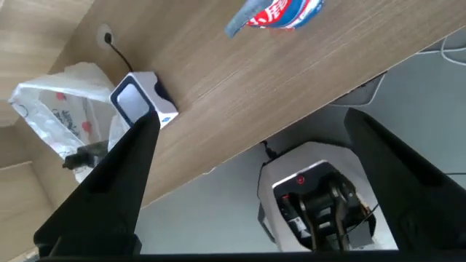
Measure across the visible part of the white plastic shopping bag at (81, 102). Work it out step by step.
Real size ≈ 21.5 cm
Edge pixels: (30, 126), (113, 88)
Size in the image = sqrt((113 - 30)^2 + (126 - 88)^2) = 91 px
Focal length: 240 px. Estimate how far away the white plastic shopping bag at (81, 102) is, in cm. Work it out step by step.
Distance = focal length * real size / size in the image = 240 * 21.5 / 91 = 56.7 cm
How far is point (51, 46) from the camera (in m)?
0.599
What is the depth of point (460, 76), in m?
0.900
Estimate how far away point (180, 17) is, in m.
0.478
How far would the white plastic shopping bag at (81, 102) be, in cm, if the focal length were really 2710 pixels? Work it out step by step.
Distance = focal length * real size / size in the image = 2710 * 21.5 / 91 = 640.3 cm
